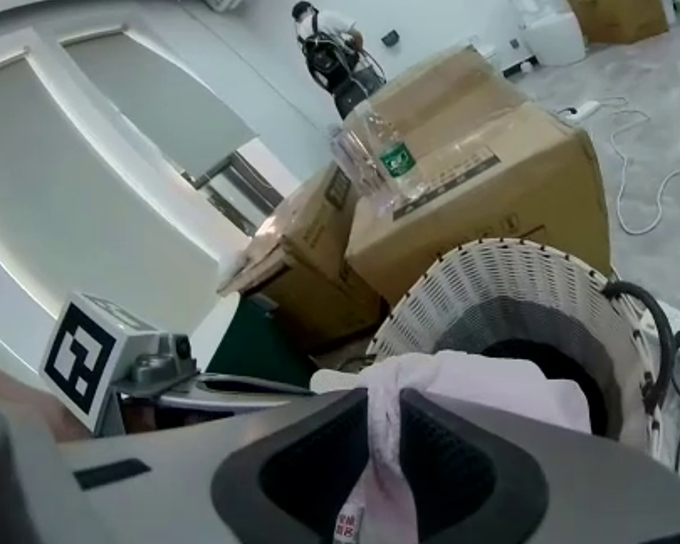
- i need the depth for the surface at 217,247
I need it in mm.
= 1374
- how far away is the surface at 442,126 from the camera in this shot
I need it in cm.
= 63
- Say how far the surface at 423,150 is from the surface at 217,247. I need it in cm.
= 118
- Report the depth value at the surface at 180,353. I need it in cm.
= 19
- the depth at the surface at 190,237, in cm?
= 135
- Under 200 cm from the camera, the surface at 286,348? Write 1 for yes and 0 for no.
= 1
